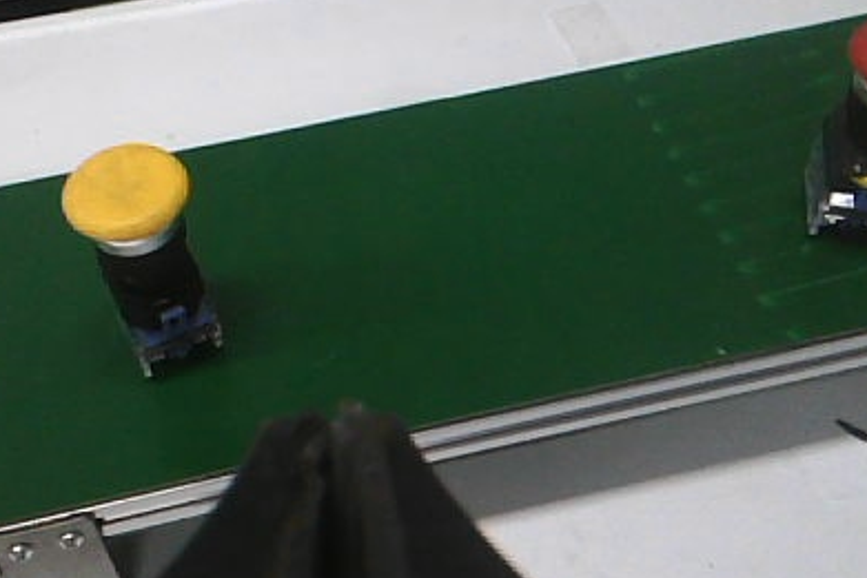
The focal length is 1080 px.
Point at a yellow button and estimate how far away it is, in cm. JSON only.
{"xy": [127, 193], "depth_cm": 30.9}
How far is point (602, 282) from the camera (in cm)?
38.0
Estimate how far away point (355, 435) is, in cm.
11.0
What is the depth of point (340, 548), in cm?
10.7
